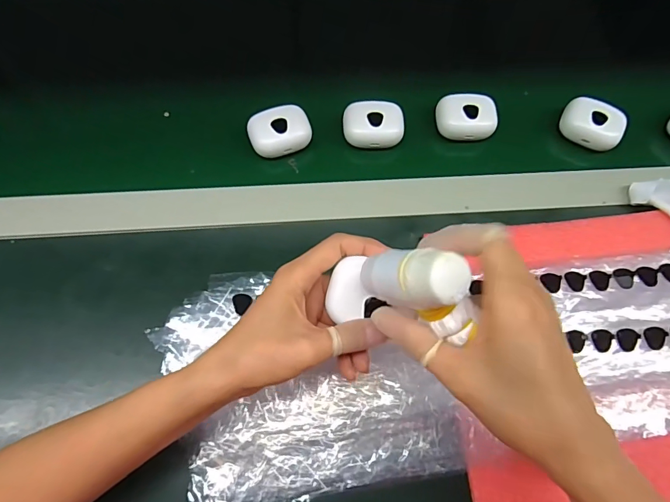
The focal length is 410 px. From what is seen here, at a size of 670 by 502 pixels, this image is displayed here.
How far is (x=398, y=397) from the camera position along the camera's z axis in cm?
31.4

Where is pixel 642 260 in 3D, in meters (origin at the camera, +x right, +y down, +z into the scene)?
(0.258, 0.008, 0.341)

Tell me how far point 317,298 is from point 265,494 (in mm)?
154

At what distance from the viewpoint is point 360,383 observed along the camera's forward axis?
316mm

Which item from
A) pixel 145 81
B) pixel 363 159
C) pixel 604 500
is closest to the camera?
pixel 604 500

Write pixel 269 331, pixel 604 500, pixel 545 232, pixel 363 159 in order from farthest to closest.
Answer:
1. pixel 363 159
2. pixel 545 232
3. pixel 269 331
4. pixel 604 500

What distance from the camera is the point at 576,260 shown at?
0.347 metres

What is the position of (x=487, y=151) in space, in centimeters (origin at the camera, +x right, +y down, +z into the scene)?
(16.8, -11.0, 44.9)

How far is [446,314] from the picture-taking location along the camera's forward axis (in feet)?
0.660

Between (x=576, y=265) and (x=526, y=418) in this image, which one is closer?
(x=526, y=418)

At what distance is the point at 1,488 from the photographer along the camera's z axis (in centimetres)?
22.2

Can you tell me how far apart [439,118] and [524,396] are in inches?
12.26

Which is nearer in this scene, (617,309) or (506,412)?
(506,412)

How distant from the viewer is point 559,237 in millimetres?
362

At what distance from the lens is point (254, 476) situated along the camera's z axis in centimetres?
29.9

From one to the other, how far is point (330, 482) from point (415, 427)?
0.074 m

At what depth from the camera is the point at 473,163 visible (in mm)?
444

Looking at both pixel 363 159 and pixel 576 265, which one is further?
pixel 363 159

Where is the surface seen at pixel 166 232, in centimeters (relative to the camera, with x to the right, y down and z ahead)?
(-14.8, -1.6, 36.1)

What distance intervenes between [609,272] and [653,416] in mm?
112

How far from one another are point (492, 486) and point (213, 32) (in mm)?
696

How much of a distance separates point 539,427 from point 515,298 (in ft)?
0.182

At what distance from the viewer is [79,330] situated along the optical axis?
0.333m
